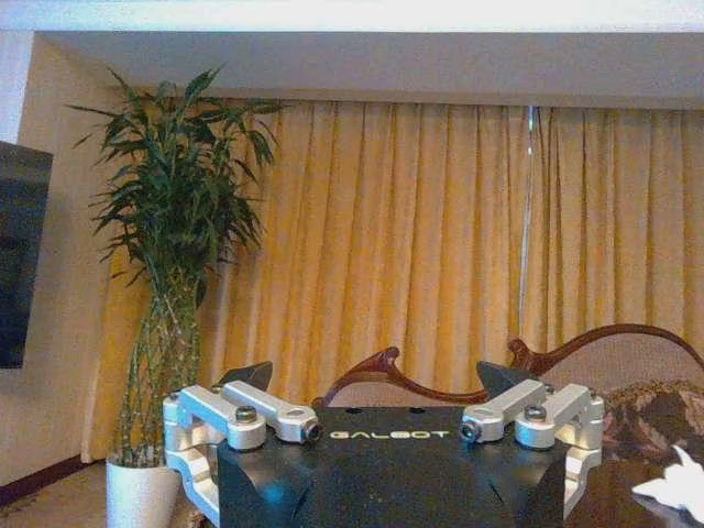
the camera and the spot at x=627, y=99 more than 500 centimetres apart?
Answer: No
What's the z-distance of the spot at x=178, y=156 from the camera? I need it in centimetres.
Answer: 204.1 centimetres
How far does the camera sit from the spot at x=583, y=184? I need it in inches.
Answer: 99.8 inches
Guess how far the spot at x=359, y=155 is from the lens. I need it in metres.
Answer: 2.650 metres
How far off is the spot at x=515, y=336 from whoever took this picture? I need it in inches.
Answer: 95.2 inches
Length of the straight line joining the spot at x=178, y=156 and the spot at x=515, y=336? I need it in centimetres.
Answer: 199.2 centimetres
